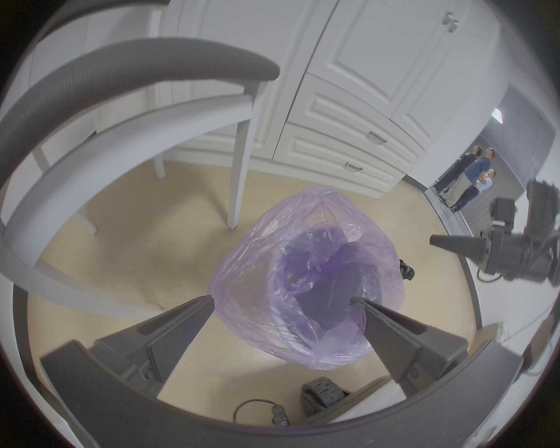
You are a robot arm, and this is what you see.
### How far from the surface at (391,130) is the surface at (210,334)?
Approximately 96.3 centimeters

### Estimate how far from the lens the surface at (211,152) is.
Approximately 55.7 centimeters

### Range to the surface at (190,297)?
Approximately 33.5 centimeters

